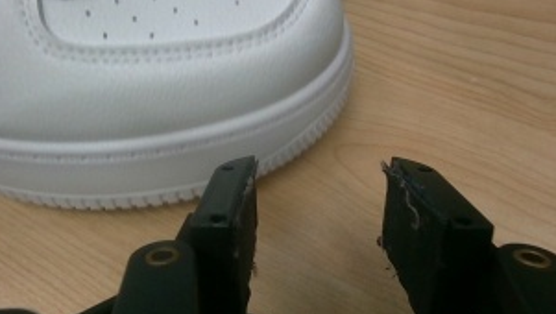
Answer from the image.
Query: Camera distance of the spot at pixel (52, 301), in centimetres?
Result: Maybe 13.1 cm.
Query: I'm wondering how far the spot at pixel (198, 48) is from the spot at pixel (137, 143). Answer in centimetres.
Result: Best guess: 3.3 cm.
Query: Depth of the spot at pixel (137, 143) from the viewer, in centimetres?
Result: The camera is 11.9 cm from the spot at pixel (137, 143).
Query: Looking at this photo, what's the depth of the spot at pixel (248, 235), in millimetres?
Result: It's roughly 86 mm from the lens.
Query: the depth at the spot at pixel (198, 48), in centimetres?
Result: I'd estimate 11.7 cm.
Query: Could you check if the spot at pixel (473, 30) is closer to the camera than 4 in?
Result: nope
